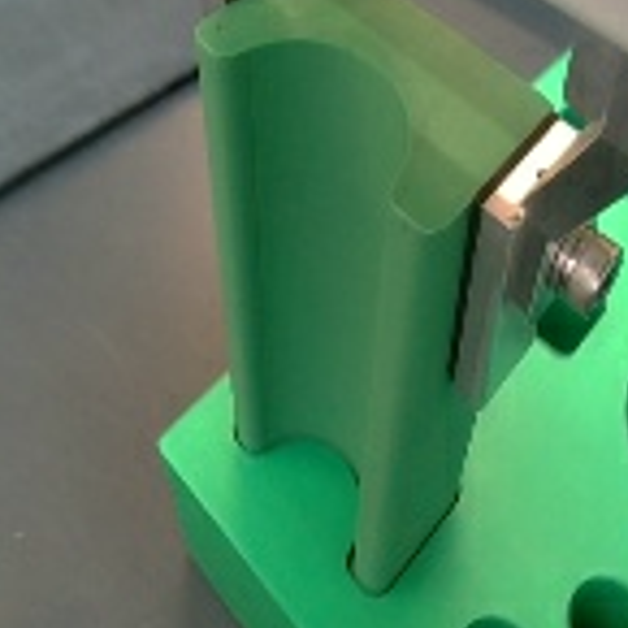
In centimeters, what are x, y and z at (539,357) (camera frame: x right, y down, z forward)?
(7.3, 1.1, 21.6)

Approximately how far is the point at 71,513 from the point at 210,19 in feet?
0.532

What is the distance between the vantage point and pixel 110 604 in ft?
0.753

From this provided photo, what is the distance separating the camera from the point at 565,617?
170 mm

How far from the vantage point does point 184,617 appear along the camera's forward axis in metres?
0.226

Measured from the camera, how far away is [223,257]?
167 mm

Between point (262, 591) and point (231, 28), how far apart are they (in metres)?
0.109

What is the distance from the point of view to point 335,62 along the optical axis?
137mm

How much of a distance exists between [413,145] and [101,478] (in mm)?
182

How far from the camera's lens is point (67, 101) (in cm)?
36.5

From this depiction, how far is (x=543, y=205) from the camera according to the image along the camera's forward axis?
112 millimetres

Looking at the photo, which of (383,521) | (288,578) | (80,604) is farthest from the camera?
(80,604)

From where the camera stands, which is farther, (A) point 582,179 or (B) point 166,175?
(B) point 166,175

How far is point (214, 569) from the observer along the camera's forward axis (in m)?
0.217

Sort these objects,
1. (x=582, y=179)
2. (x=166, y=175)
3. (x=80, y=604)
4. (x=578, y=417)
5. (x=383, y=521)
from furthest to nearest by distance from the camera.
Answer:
(x=166, y=175) → (x=80, y=604) → (x=578, y=417) → (x=383, y=521) → (x=582, y=179)

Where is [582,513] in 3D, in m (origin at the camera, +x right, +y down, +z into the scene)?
(0.076, 0.042, 0.186)

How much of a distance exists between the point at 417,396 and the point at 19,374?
8.31 inches

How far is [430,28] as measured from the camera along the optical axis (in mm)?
137

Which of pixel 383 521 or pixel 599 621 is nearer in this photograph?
pixel 383 521

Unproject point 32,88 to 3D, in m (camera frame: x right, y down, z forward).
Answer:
(-0.144, -0.086, 0.358)

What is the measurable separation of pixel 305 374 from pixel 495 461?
2.38 inches

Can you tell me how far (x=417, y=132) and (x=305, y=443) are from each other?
0.099 m

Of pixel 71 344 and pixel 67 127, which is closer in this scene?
pixel 71 344
